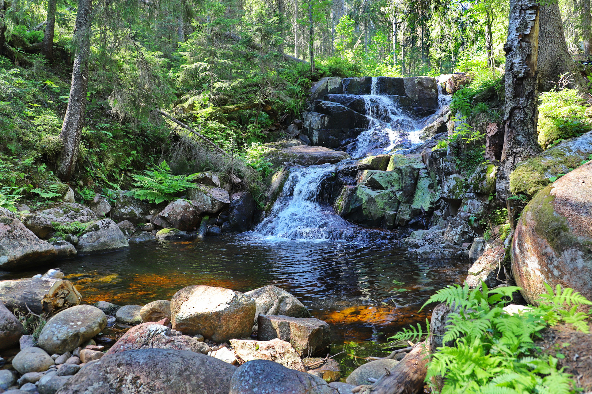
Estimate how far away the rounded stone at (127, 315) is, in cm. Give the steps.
Edge pixels: (115, 314), (140, 314)
Physical size ≈ 35.0 cm
Size in pixels = 140 - 115 = 25 px
Focal length ≈ 320 px
Depth = focal length * physical size / size in pixels = 320 * 35.0 / 25 = 448.0 cm
